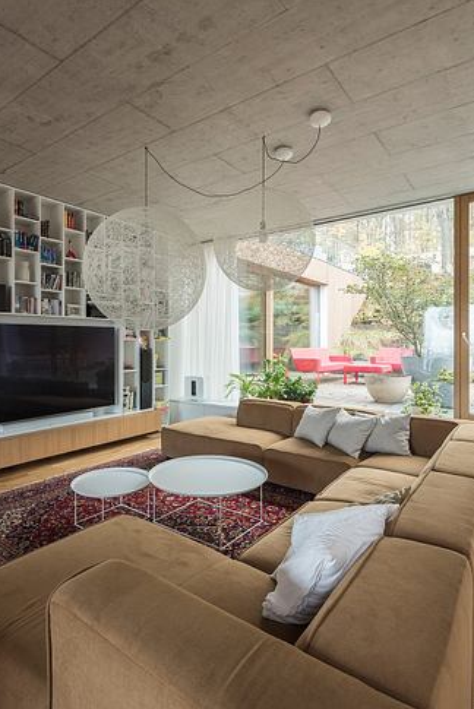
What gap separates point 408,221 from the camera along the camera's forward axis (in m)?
4.80

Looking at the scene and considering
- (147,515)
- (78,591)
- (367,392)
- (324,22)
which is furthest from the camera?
(367,392)

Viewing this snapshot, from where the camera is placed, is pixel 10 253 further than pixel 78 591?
Yes

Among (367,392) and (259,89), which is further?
(367,392)

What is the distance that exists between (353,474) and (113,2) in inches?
108

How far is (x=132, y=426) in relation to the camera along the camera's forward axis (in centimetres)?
522

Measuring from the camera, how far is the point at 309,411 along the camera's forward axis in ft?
12.7

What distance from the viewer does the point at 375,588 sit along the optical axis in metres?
1.16

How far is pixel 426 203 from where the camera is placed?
4.57 metres

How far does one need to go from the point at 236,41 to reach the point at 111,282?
1378 millimetres

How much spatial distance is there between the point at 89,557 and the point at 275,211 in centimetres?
207

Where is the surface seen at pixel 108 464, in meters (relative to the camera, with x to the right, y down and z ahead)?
(-1.25, 1.06, 4.38)

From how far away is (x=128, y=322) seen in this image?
2.84m

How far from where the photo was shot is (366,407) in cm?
513

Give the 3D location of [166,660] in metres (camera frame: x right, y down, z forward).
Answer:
(-0.13, 0.55, 0.83)

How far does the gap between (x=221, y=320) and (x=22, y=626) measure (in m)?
5.10

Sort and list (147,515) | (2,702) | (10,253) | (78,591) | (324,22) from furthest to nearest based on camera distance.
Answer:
(10,253) → (147,515) → (324,22) → (2,702) → (78,591)

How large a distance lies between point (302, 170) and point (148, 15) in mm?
1959

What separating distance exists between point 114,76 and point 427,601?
104 inches

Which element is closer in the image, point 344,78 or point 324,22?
point 324,22

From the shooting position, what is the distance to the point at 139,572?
1094 millimetres

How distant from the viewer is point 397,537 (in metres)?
1.53

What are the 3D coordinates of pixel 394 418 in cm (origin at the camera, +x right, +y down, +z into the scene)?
(120, 49, 360)
